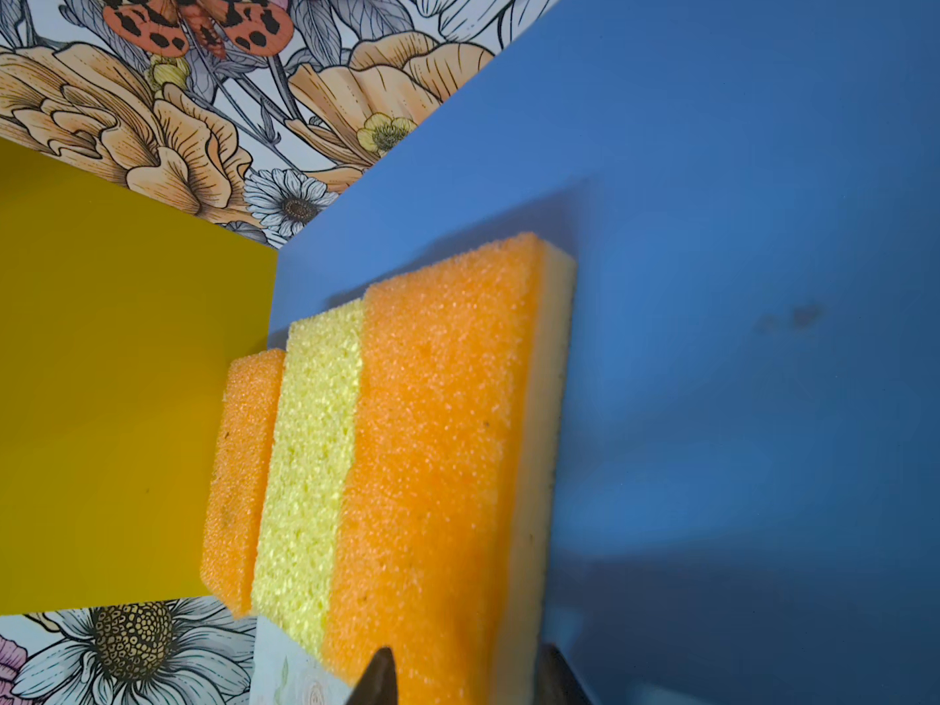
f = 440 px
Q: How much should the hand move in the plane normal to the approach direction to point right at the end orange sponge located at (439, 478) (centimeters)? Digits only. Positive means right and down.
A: (-0.5, -2.4)
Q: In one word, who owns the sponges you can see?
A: Unknown
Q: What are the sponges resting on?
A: A blue surface
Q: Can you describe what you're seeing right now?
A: I see a row of orange and yellow sponges on a blue surface beside a plain yellow surface, with a flower-patterned covering behind them and my dark gripper tips at the bottom edge.
